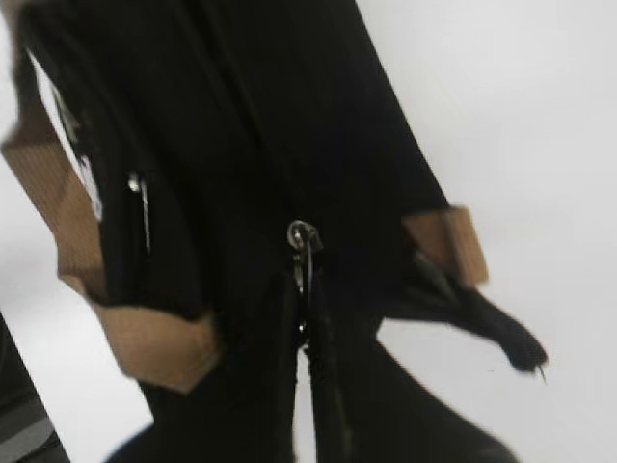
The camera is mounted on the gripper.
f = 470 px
**Depth of pixel <418, 42> from the viewer?**
Somewhere near 35.3 cm.

**Depth of the zipper at pixel <308, 288> from the viewer?**
Somewhere near 10.8 cm.

**Depth of pixel <201, 412> from the viewer?**
Somewhere near 6.6 cm.

**Depth of pixel <602, 194> from the viewer?**
Somewhere near 36.2 cm.

**Depth of pixel <21, 246> from the viewer?**
Somewhere near 30.7 cm.

